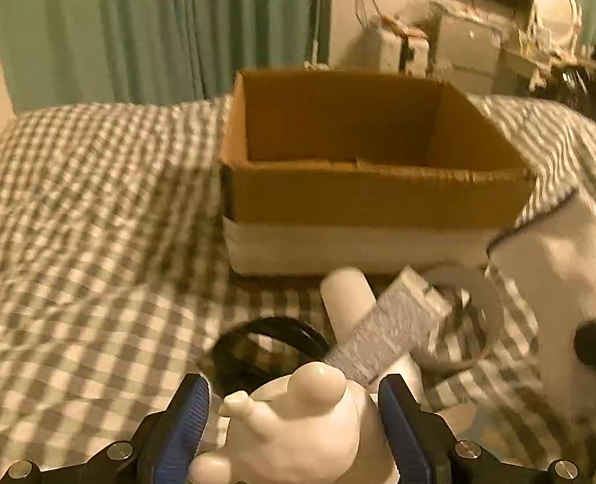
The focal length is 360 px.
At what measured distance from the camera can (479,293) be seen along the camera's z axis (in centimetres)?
25.6

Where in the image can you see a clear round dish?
(475, 317)

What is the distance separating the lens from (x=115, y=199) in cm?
31.1

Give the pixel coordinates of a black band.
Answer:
(266,346)

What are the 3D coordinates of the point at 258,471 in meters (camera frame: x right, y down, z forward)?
(-0.010, 0.060, 0.080)

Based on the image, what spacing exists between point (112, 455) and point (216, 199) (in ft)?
0.950

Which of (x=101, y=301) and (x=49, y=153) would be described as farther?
(x=49, y=153)

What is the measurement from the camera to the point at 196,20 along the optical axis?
1854 millimetres

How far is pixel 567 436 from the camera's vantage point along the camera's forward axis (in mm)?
125

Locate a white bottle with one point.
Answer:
(350,294)

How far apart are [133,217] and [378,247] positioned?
0.215 m

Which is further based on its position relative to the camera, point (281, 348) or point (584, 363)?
point (281, 348)

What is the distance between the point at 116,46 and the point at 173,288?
1.407 metres

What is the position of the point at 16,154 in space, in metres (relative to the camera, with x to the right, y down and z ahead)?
(-0.338, -0.121, 0.327)

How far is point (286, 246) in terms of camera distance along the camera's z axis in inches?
9.15

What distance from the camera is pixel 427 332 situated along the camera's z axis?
0.165 meters

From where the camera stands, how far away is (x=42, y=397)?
125 mm

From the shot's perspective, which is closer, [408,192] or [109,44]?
[408,192]

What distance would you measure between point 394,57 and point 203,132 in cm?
159.1

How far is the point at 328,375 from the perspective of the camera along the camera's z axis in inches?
3.35
